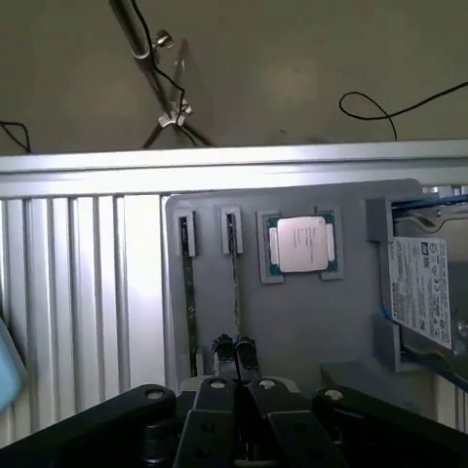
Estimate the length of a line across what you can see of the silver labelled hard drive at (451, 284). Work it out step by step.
Actual span ≈ 9.7 cm
Edges: (451, 205), (451, 379)
Span in the image = 379 − 205 = 174 px
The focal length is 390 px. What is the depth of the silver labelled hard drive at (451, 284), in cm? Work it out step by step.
Distance from the camera = focal length × actual span ÷ span in the image = 390 × 9.7 ÷ 174 = 21.7 cm
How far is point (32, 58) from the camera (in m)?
1.189
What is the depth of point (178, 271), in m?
0.312
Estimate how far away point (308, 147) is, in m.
0.312
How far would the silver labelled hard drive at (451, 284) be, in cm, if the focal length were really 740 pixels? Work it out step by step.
Distance from the camera = focal length × actual span ÷ span in the image = 740 × 9.7 ÷ 174 = 41.3 cm
